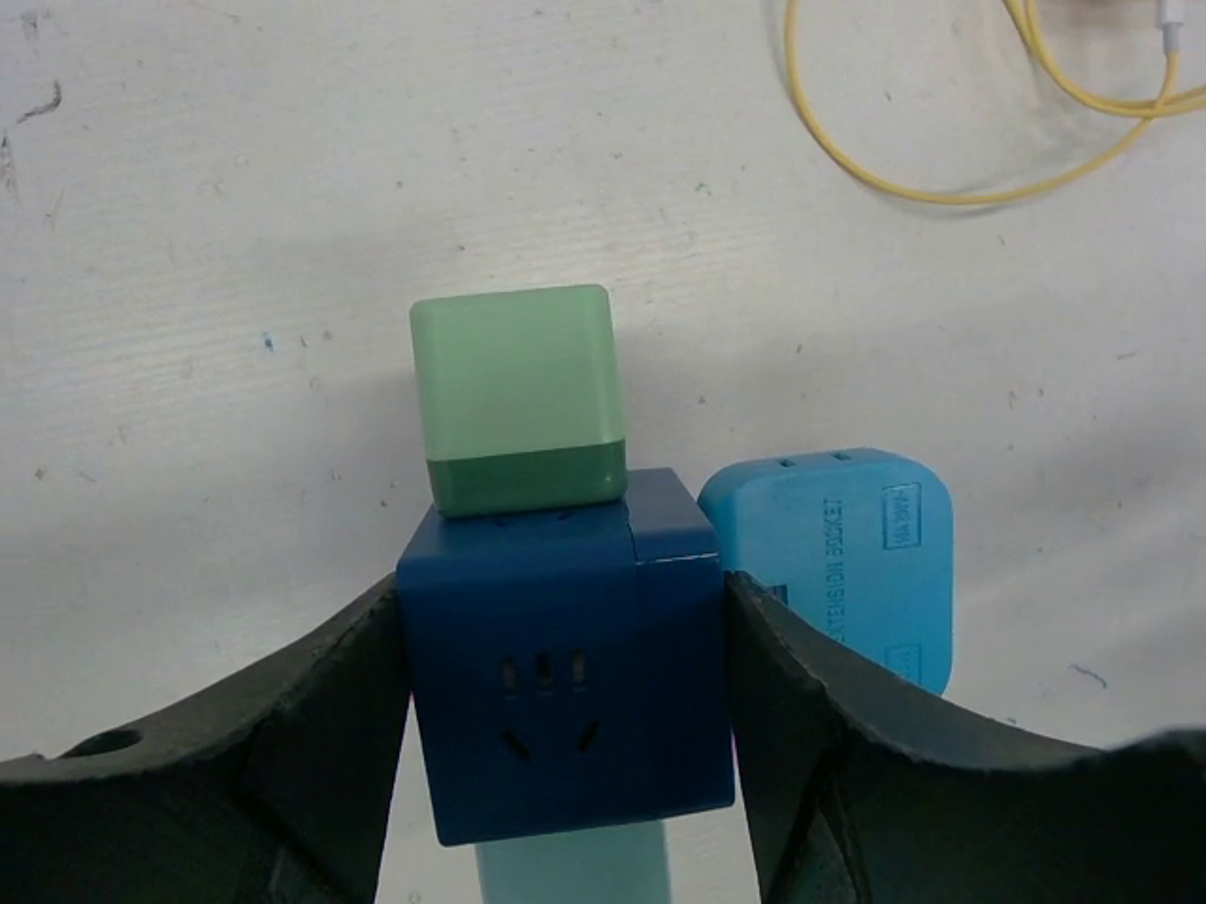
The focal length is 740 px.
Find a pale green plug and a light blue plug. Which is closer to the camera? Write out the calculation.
Pale green plug: at (517, 396), depth ≈ 13.6 cm
Light blue plug: at (845, 556), depth ≈ 15.6 cm
Depths: 13.6 < 15.6
Closer to the camera: pale green plug
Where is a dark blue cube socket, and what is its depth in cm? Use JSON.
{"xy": [564, 680], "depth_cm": 13.2}
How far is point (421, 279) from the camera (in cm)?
24.5
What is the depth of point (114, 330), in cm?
22.4
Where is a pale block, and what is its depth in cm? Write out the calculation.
Pixel: (571, 872)
Endpoints: (480, 878), (667, 861)
Apparent size = √((667 - 480)² + (878 - 861)²) = 188 px
True size ≈ 4.1 cm
Depth = focal length × true size / apparent size = 740 × 4.1 / 188 = 16.1 cm
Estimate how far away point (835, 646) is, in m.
0.100
